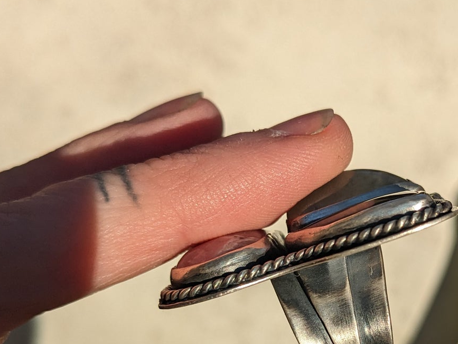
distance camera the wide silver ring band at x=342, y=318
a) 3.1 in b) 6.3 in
b
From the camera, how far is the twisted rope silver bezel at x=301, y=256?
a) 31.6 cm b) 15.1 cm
b
